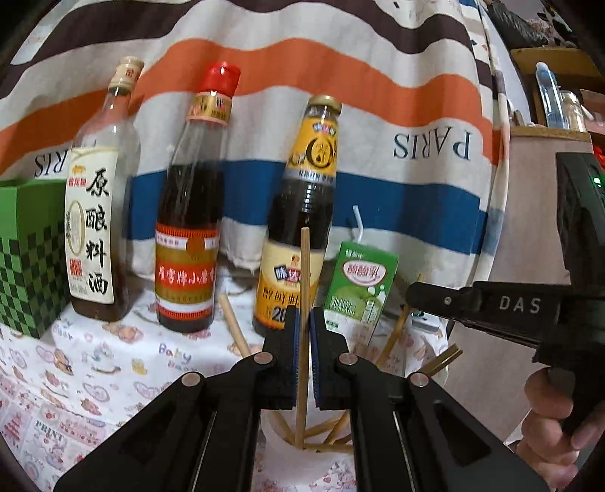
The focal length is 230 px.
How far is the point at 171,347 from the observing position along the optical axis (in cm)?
17.1

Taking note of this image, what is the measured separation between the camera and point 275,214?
0.21m

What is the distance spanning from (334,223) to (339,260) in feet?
0.16

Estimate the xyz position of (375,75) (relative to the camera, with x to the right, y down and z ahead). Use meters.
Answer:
(0.090, -0.216, 0.211)

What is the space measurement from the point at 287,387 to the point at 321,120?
0.20 meters

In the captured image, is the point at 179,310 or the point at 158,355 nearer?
the point at 158,355

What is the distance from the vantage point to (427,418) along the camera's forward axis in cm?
4.7

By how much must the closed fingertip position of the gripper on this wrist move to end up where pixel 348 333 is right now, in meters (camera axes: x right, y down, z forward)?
(0.055, 0.058, 0.124)

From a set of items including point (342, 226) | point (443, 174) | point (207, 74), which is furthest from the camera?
point (342, 226)

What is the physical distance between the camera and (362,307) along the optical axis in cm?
24.7

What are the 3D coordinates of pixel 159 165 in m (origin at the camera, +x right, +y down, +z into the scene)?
(-0.132, -0.081, 0.176)

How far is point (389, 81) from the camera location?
223 mm

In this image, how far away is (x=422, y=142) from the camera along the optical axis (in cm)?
23.6

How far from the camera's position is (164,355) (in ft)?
0.54

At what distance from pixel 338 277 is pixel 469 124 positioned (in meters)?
0.23

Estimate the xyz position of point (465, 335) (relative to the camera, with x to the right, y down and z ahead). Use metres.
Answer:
(0.260, 0.130, 0.284)

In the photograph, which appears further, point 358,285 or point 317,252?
point 358,285

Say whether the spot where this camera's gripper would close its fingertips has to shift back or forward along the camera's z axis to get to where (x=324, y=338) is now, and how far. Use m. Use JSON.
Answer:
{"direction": "back", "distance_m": 0.035}

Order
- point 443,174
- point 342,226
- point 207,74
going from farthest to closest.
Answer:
point 342,226, point 443,174, point 207,74

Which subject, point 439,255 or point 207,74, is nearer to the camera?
point 207,74

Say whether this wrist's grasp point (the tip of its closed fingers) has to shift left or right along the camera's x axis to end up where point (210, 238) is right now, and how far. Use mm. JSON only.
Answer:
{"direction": "left", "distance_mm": 79}

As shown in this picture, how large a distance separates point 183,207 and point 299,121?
0.13 metres

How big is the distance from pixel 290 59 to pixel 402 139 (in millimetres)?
173

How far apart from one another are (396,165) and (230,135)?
20.6 centimetres

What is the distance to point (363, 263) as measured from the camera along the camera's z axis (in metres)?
0.24

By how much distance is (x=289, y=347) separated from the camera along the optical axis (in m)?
0.09

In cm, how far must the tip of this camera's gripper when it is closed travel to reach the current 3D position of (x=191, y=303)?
11.8
